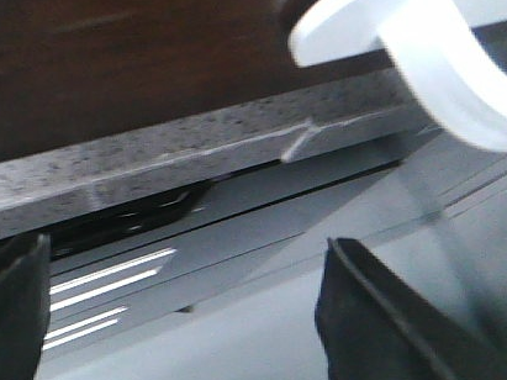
Aligning the claw with the drawer @ (156, 8) in the gripper's own frame takes 0.5 centimetres left and 5.4 centimetres up.
